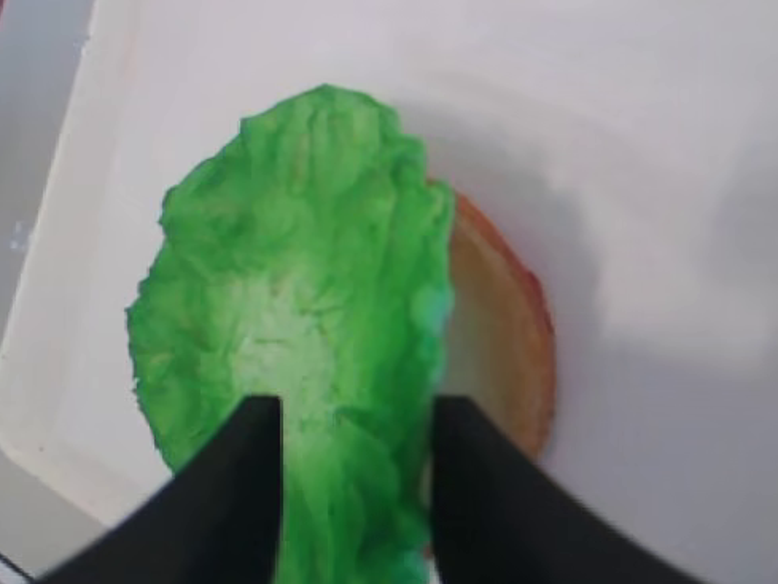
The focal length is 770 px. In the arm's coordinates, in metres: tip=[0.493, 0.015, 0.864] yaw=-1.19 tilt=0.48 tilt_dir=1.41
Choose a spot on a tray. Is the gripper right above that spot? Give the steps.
Tray: at (641, 96)
Where the gripper would land: (357, 445)
Offset right in the picture ≈ 0.034 m
Offset up in the picture ≈ 0.061 m
Picture right, in the arm's axes = (cos(yaw), sin(yaw)) = (cos(-1.19), sin(-1.19)) = (0.372, -0.928)
Picture up, in the arm's axes = (-sin(yaw), cos(yaw)) = (0.928, 0.372)
Move = offset right × picture right + offset up × picture up = 0.034 × (0.372, -0.928) + 0.061 × (0.928, 0.372) = (0.069, -0.009) m
New position = tip + move = (0.493, 0.015) + (0.069, -0.009) = (0.562, 0.006) m
Distance to move = √(0.069² + (-0.009)²) = 0.070 m
Lined up (within 0.02 m)? 0.070 ≥ 0.02, so no
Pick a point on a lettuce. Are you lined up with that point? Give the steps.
Lettuce: at (298, 284)
Where the gripper would land: (357, 445)
Offset right in the picture ≈ -0.015 m
Offset up in the picture ≈ 0.023 m
Picture right, in the arm's axes = (cos(yaw), sin(yaw)) = (cos(-1.19), sin(-1.19)) = (0.372, -0.928)
Picture up, in the arm's axes = (-sin(yaw), cos(yaw)) = (0.928, 0.372)
Move = offset right × picture right + offset up × picture up = -0.015 × (0.372, -0.928) + 0.023 × (0.928, 0.372) = (0.016, 0.022) m
New position = tip + move = (0.493, 0.015) + (0.016, 0.022) = (0.509, 0.037) m
Distance to move = √(0.016² + 0.022²) = 0.027 m
Lined up (within 0.02 m)? 0.027 ≥ 0.02, so no
